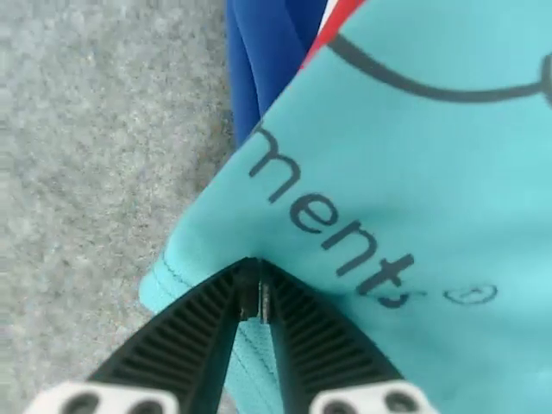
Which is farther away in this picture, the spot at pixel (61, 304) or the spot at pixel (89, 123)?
the spot at pixel (61, 304)
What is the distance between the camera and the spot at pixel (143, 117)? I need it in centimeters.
16.2 centimeters
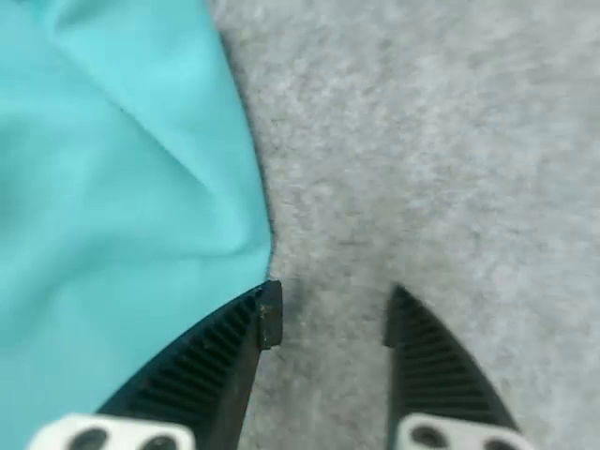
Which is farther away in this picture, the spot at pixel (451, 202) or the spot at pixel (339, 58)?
the spot at pixel (451, 202)
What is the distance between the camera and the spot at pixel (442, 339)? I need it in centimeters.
10.1 centimeters
